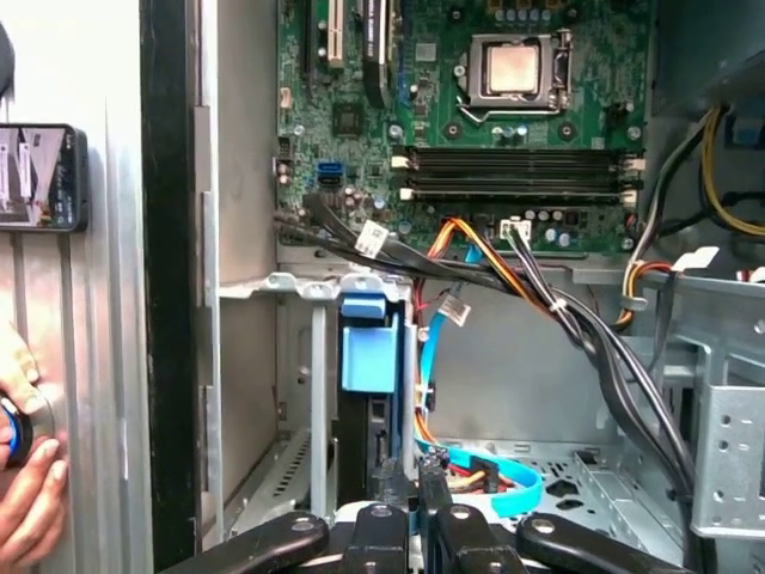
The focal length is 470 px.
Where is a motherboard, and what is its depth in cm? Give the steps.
Pixel: (493, 114)
Edge pixels: (278, 120), (643, 128)
Apparent size = sqrt((643 - 278)^2 + (128 - 120)^2) = 365 px
Actual size: about 24.3 cm
Depth = focal length * actual size / apparent size = 470 * 24.3 / 365 = 31.3 cm
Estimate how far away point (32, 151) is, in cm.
34.4
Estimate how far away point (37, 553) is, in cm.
36.2
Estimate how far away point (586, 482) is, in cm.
30.7
